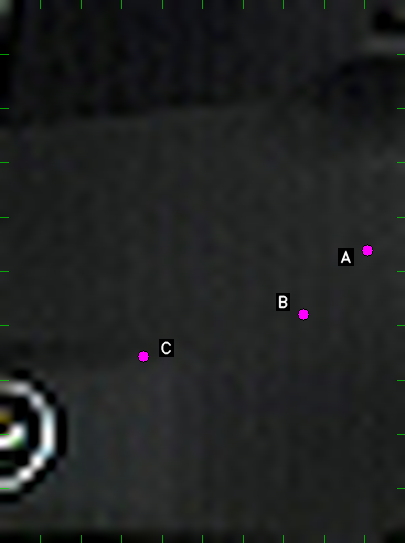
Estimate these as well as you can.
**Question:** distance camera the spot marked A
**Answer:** 0.442 m

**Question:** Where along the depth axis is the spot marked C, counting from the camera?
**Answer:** 0.471 m

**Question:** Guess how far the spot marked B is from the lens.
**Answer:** 0.446 m

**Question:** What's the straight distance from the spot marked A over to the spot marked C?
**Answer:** 0.120 m

